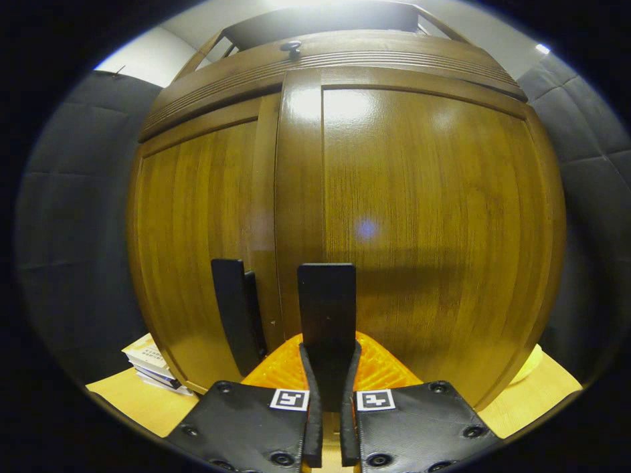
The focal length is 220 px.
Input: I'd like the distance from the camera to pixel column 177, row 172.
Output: 7.9 inches
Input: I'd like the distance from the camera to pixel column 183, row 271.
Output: 8.1 inches
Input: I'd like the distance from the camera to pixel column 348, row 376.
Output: 3.0 inches
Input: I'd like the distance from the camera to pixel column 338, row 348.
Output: 4.1 inches
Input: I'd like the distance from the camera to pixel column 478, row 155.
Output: 4.7 inches
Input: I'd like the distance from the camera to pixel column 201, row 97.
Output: 7.6 inches
